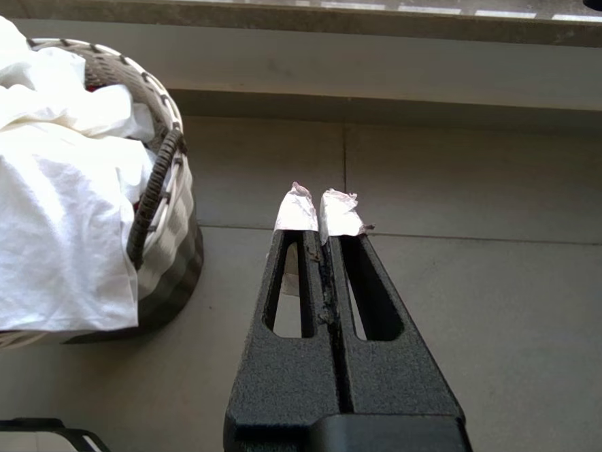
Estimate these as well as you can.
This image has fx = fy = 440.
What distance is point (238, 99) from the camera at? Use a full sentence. The distance from the camera to point (238, 99) is 84.9 cm.
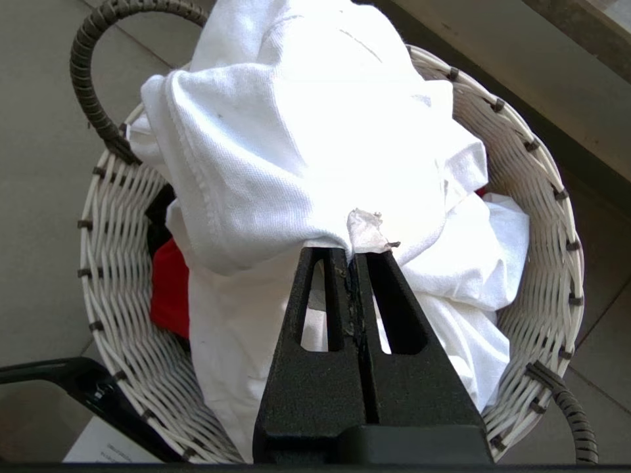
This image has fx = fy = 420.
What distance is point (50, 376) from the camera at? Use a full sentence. The distance from the camera to point (50, 376) is 41.8 cm.
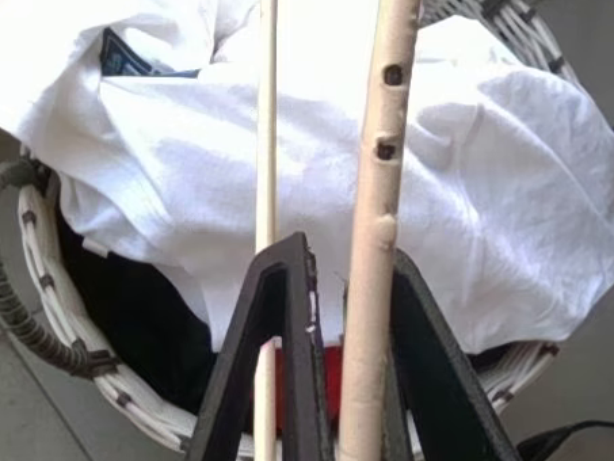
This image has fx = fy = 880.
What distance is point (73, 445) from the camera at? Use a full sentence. The distance from the camera to point (73, 445) is 79.3 cm.
